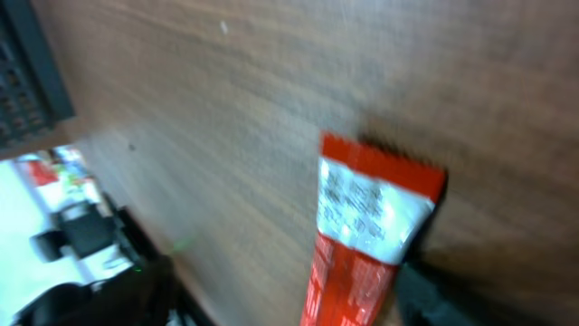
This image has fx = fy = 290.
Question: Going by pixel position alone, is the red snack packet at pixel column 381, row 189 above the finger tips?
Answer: Yes.

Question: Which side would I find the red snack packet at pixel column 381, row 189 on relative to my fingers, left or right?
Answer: Right.

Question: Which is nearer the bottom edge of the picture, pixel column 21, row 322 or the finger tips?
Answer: Pixel column 21, row 322.

